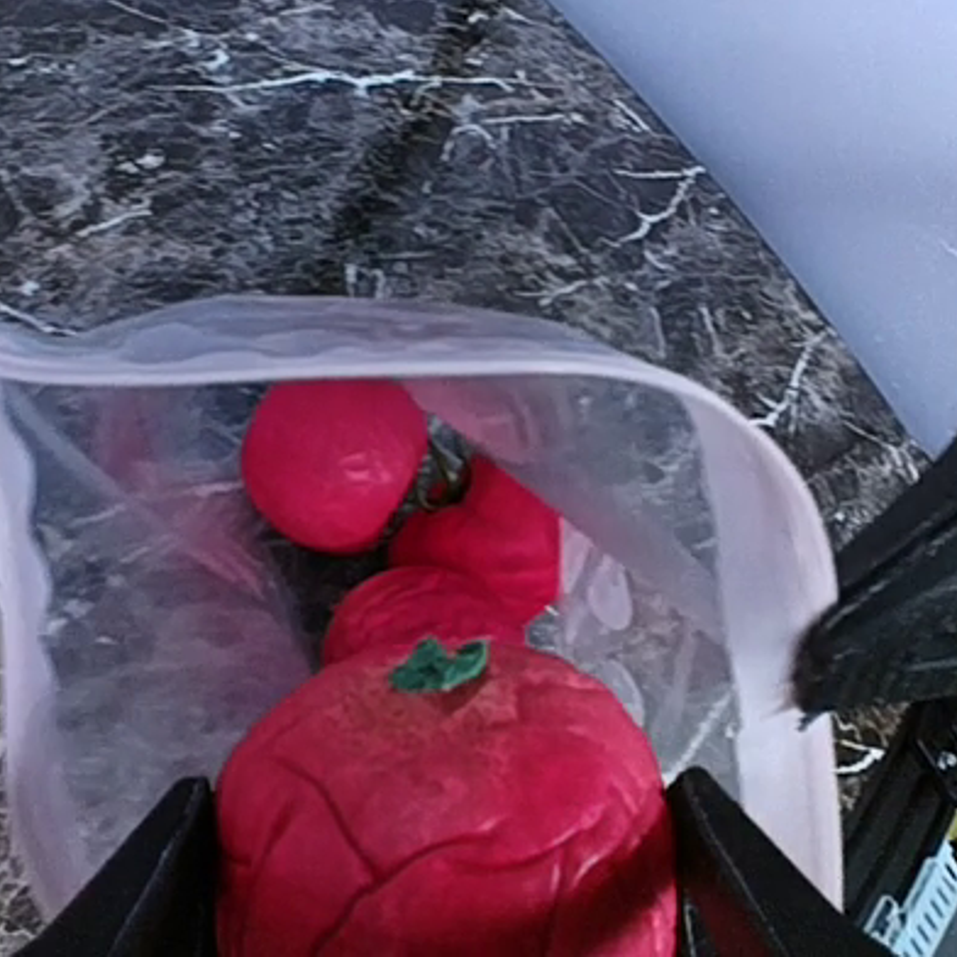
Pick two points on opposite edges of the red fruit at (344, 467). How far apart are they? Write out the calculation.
Real size: about 7.0 cm
Endpoints: (242, 467), (418, 467)
Size in pixels = 418 - 242 = 176 px
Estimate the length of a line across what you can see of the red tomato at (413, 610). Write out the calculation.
Real size: about 5.7 cm
Endpoints: (333, 619), (495, 601)
Size in pixels = sqrt((495 - 333)^2 + (619 - 601)^2) = 163 px
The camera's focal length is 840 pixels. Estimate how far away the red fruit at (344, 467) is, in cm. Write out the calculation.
Distance from the camera = focal length * real size / size in pixels = 840 * 7.0 / 176 = 33.4 cm
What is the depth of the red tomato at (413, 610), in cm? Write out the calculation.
Distance from the camera = focal length * real size / size in pixels = 840 * 5.7 / 163 = 29.4 cm
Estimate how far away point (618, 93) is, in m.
0.686
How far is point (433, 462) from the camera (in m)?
0.382
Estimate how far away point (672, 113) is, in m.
0.759
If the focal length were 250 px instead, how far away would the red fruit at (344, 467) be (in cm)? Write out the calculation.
Distance from the camera = focal length * real size / size in pixels = 250 * 7.0 / 176 = 9.9 cm
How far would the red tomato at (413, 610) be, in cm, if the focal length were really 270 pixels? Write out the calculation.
Distance from the camera = focal length * real size / size in pixels = 270 * 5.7 / 163 = 9.4 cm
